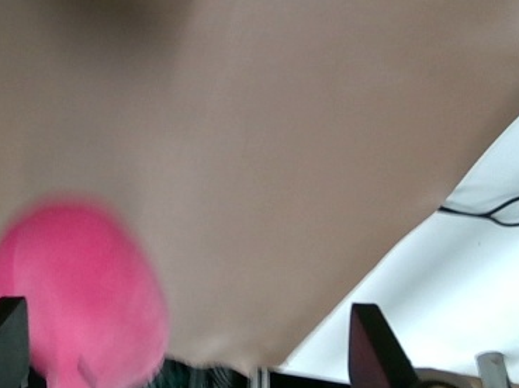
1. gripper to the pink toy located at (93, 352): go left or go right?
Going by the photo, left.
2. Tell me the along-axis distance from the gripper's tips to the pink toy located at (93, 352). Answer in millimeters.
It's 157 millimeters.
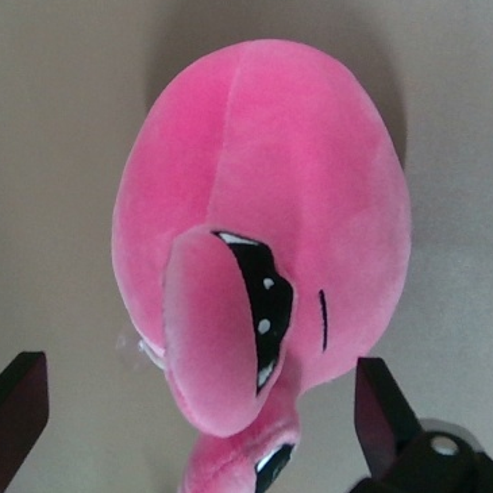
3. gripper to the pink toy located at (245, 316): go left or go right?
Going by the photo, right.
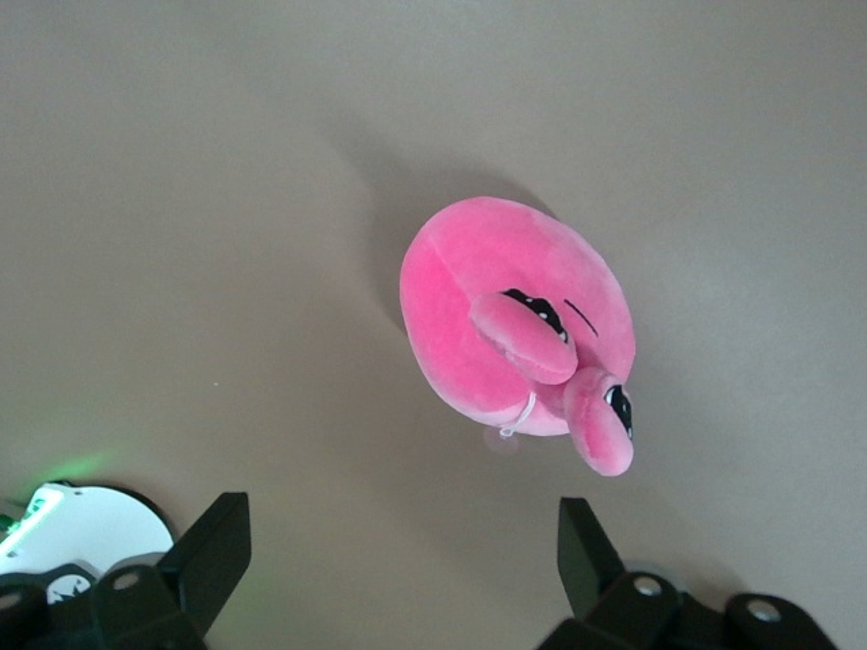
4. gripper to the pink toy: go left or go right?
Going by the photo, right.
